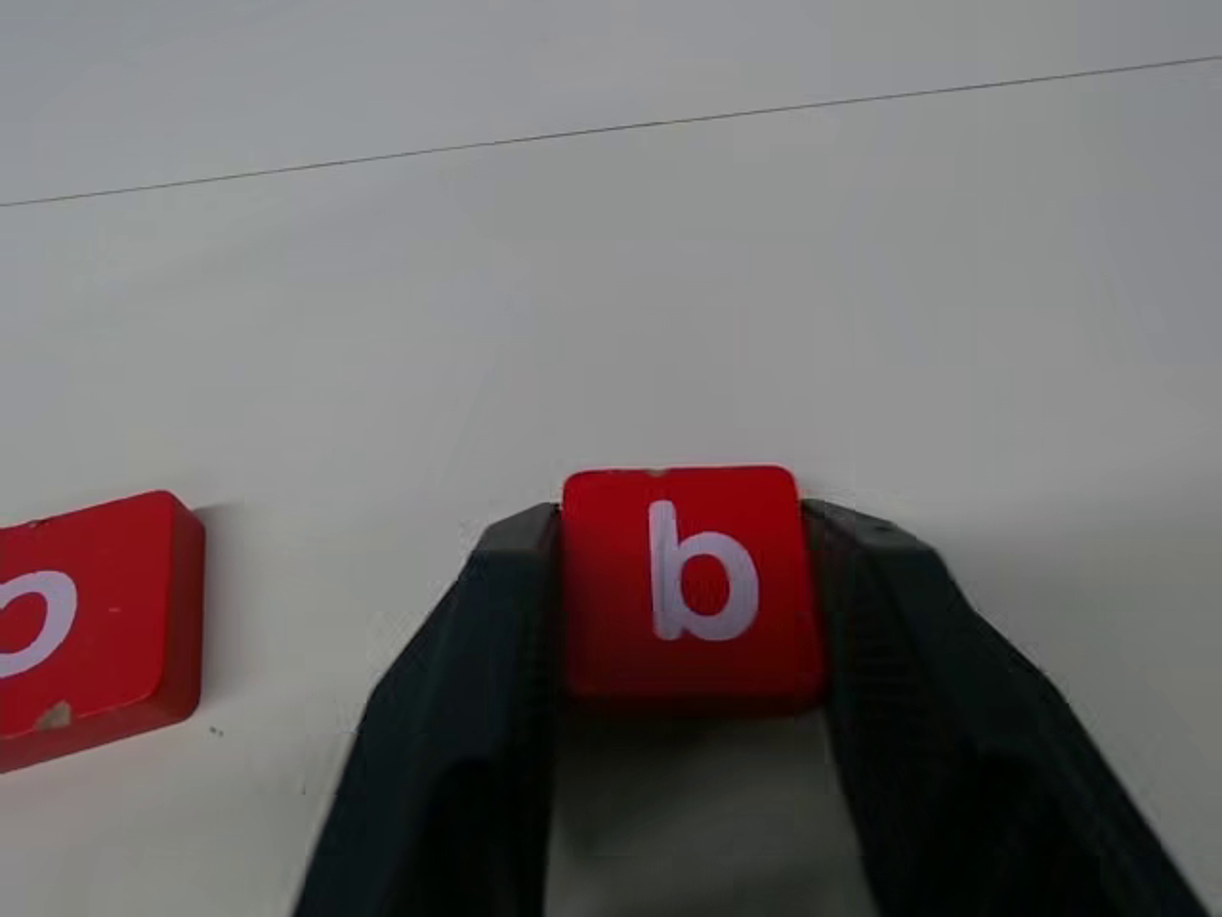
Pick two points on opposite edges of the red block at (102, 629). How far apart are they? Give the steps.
True size: about 3.3 cm
Edge pixels: (102, 507), (102, 742)
Apparent size = 742 - 507 = 235 px
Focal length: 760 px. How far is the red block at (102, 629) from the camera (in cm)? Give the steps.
Distance = focal length * true size / apparent size = 760 * 3.3 / 235 = 10.7 cm
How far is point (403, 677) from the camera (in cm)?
6.5
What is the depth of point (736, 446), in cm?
12.8
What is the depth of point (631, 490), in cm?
9.6
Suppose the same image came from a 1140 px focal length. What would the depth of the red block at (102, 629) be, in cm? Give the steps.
Distance = focal length * true size / apparent size = 1140 * 3.3 / 235 = 16.0 cm
